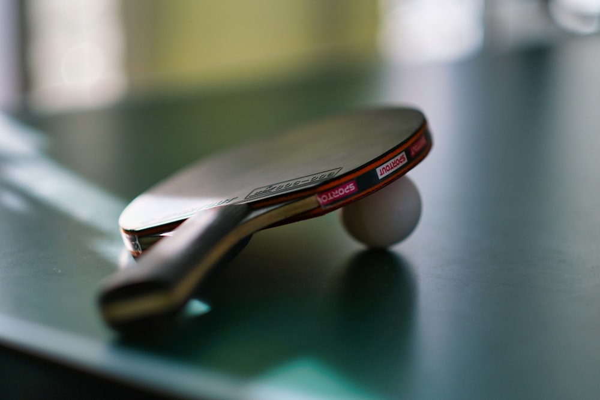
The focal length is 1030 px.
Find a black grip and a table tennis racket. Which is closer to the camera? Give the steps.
Black grip: pixel (170, 270), depth ≈ 40.8 cm
Table tennis racket: pixel (251, 204), depth ≈ 48.2 cm
Compare the depths: 40.8 < 48.2
Closer: black grip
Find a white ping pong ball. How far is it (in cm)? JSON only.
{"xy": [384, 214], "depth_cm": 54.0}
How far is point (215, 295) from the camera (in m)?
0.485
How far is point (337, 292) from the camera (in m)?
0.485
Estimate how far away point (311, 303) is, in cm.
47.3
